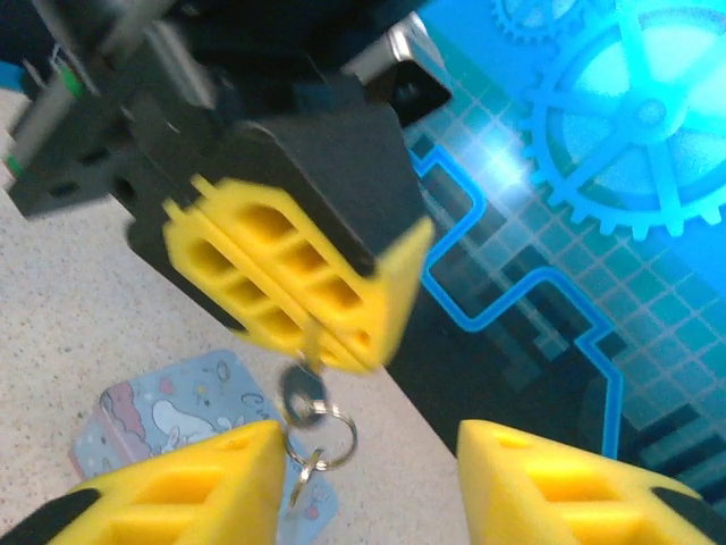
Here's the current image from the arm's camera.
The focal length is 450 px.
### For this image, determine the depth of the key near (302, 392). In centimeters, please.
About 9.4 centimeters

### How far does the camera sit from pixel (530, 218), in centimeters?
About 58.8 centimeters

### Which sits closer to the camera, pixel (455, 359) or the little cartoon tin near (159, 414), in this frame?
The little cartoon tin near (159, 414)

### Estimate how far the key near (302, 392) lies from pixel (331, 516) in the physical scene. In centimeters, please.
About 31.5 centimeters

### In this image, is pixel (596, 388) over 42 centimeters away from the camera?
Yes

